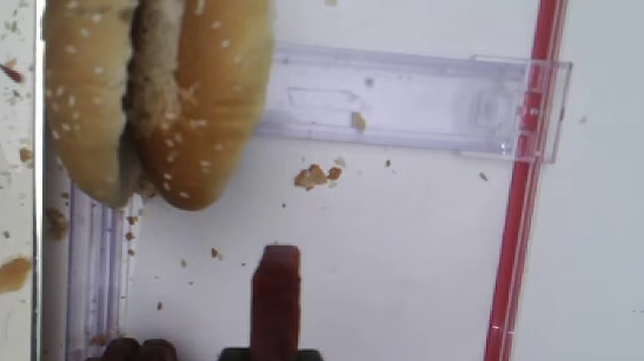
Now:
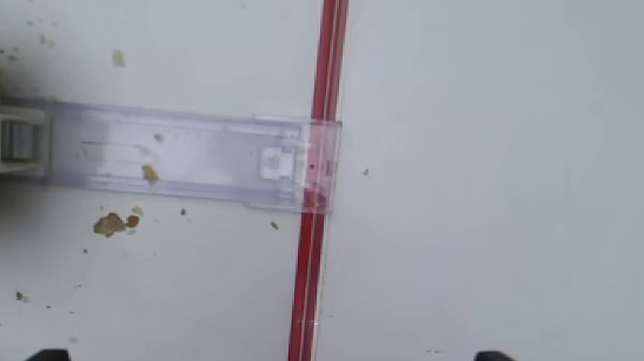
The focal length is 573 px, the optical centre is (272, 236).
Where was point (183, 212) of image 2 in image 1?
[387, 163]
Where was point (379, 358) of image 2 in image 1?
[587, 317]
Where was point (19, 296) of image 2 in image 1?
[214, 253]
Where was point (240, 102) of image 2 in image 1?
[458, 43]
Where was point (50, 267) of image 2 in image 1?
[247, 222]
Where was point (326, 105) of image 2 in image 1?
[552, 43]
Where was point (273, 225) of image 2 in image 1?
[482, 176]
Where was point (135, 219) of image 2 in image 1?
[337, 171]
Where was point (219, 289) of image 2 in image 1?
[423, 246]
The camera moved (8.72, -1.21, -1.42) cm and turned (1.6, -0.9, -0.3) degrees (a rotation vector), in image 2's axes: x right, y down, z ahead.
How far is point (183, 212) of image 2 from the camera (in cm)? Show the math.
In image 1: (387, 163)
Lens distortion: small
With the camera's turn undone = (387, 163) rotated by (-1.6, 0.9, 0.3) degrees = (396, 180)
Disparity in x = 396 - 183 = 213 px
Pixels from centre = 396 - 272 = 124 px
Depth = (focal length · move right - pixels from centre · move ahead) / disparity = (573 · 8.72 - 124 · (-1.42)) / 213 = (4996.56 - (-176.08)) / 213 = 5172.64 / 213 = 24.3 cm
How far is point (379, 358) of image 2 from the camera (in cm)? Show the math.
In image 1: (587, 317)
Lens distortion: small
With the camera's turn undone = (587, 317) rotated by (-1.6, 0.9, 0.3) degrees = (600, 336)
Disparity in x = 600 - 379 = 221 px
Pixels from centre = 600 - 272 = 328 px
Depth = (focal length · move right - pixels from centre · move ahead) / disparity = (573 · 8.72 - 328 · (-1.42)) / 221 = (4996.56 - (-465.76)) / 221 = 5462.32 / 221 = 24.7 cm
